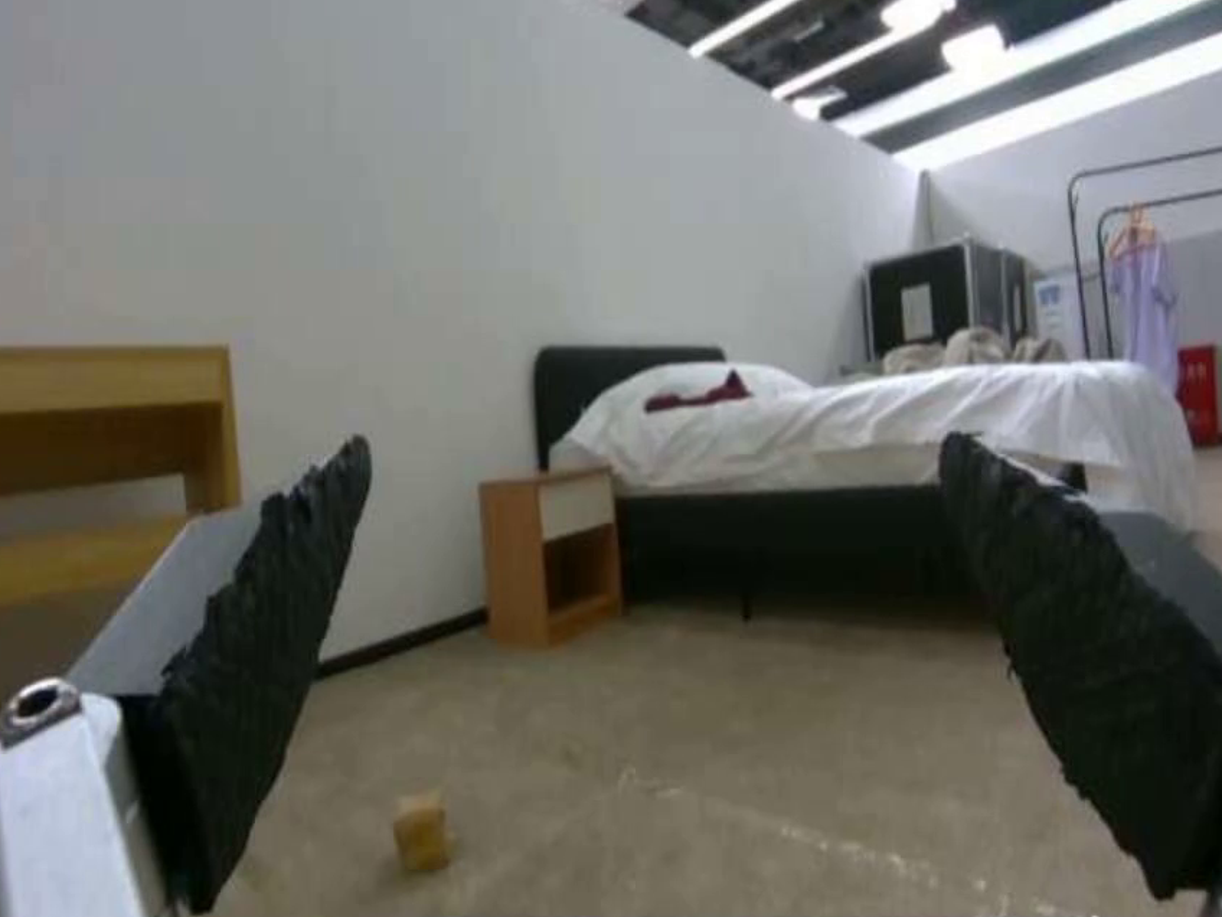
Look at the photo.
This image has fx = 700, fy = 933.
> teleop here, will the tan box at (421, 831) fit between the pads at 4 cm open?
No
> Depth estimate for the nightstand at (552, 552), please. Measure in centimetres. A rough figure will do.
249 cm
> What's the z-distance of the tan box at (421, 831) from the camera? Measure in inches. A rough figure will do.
46 in
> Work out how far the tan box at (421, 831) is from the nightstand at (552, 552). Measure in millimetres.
1346 mm
